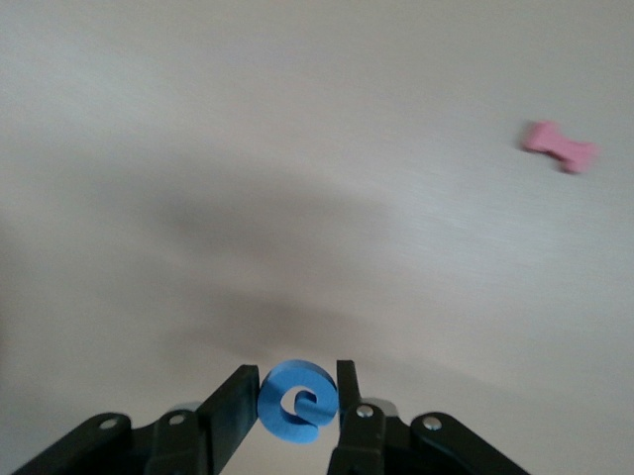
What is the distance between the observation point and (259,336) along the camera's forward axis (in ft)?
0.727

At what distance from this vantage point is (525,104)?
202 millimetres

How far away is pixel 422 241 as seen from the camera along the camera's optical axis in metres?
0.211

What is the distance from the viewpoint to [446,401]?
0.218 metres

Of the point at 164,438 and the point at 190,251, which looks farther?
the point at 190,251

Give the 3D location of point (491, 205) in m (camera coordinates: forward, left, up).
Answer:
(0.207, -0.094, 0.018)

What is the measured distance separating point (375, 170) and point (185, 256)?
0.118 metres

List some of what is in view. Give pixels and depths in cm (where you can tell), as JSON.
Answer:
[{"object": "dark-red letter", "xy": [560, 147], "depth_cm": 20.0}, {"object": "mid-blue curled letter", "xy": [294, 401]}]

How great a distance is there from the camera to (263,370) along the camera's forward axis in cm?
22.3

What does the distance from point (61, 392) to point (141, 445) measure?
17.3cm

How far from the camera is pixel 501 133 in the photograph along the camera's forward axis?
204mm

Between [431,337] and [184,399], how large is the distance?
0.149m

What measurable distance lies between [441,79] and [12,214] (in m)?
0.257

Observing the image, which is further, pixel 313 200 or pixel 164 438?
pixel 313 200

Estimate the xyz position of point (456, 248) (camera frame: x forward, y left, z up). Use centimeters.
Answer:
(21.0, -7.5, -0.5)

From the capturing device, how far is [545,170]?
0.670 ft

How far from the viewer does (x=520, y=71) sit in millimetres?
201

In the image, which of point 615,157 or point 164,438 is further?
point 615,157
